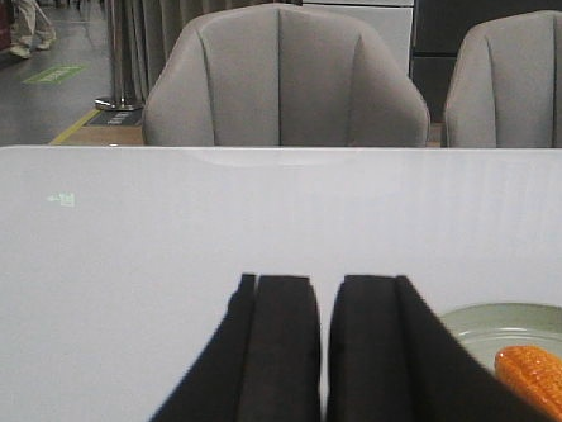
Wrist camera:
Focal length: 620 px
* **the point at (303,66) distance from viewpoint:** 114 centimeters
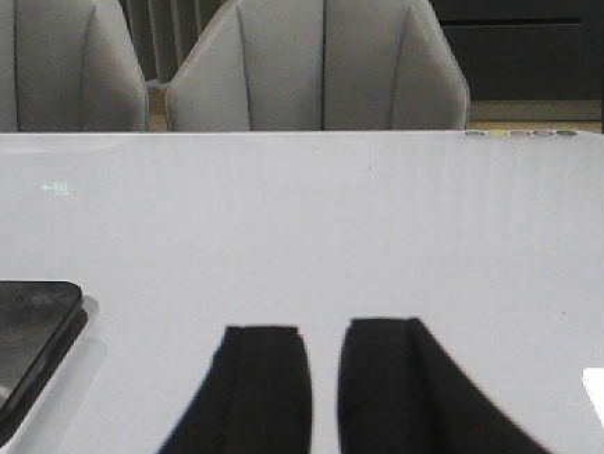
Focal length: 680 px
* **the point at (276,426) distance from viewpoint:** 8 centimeters
